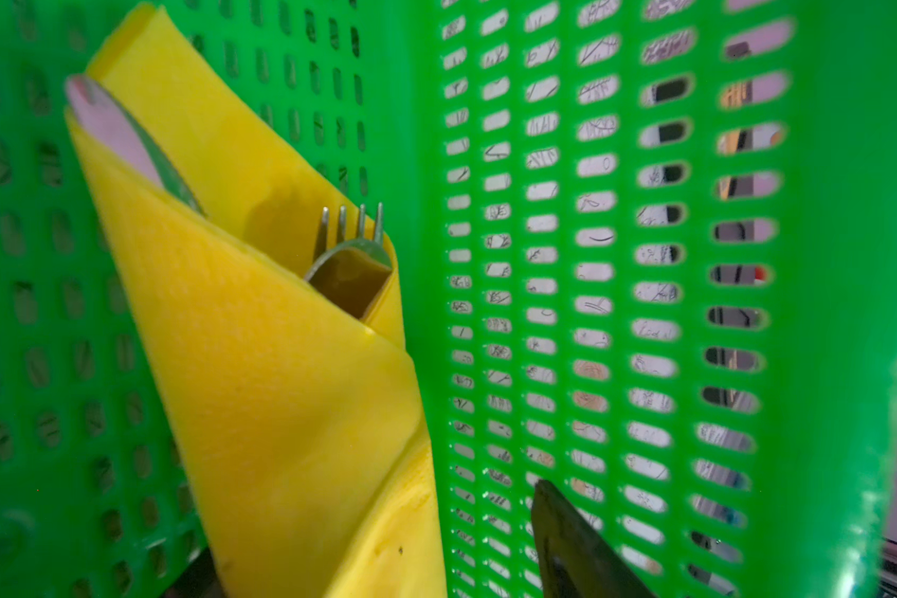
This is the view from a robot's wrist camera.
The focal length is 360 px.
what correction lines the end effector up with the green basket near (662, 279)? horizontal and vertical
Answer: 5.6 cm right, then 5.6 cm up
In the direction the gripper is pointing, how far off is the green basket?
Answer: roughly 0.8 cm
